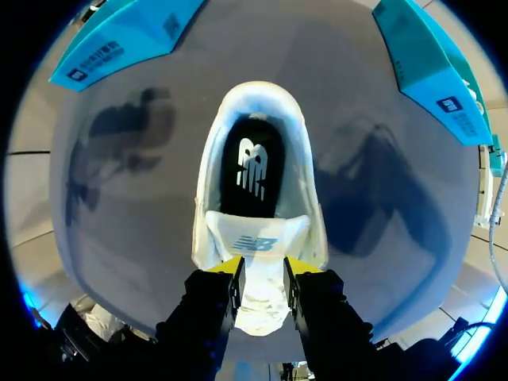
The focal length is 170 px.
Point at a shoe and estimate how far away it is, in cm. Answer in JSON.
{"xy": [258, 209], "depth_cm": 16.5}
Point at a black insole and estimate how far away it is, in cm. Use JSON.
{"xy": [252, 155], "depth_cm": 15.3}
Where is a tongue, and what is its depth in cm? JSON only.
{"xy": [263, 240], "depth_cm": 10.8}
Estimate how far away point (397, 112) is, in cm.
19.4
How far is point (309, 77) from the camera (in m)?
0.186
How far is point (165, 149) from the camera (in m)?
0.193
